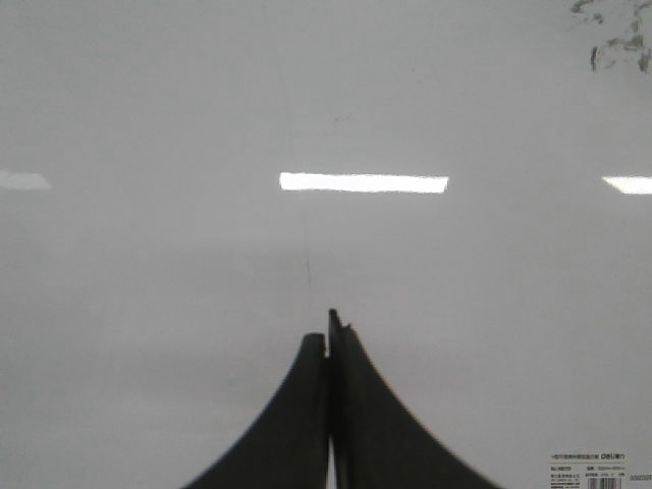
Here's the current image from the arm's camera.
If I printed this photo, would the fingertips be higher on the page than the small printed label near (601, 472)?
yes
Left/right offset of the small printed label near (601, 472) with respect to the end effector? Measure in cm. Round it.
16 centimeters right
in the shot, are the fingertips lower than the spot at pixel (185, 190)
yes
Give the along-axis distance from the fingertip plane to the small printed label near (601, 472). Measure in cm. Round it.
13 centimeters
